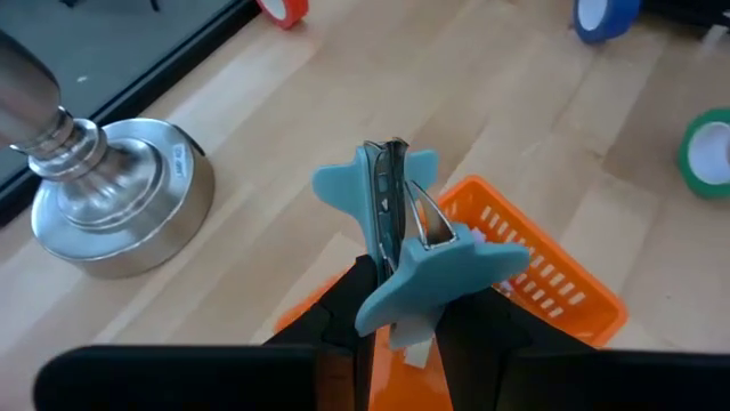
[request] Measure how far the light blue staple remover at x=392, y=228 and pixel x=410, y=33 are from each other.
[reply] 0.348 m.
[request] Measure how far pixel x=686, y=150 and pixel x=335, y=287 are from each other.
[reply] 0.317 m.
[request] Measure how far pixel x=414, y=270 and pixel x=514, y=22 are from each other.
[reply] 0.394 m.
[request] Measure how far pixel x=10, y=289 and pixel x=5, y=290 are from each other.
[reply] 0.004 m.
[request] Which has more distance from the camera: pixel x=5, y=290 or the light blue staple remover at x=392, y=228?
[reply] Pixel x=5, y=290.
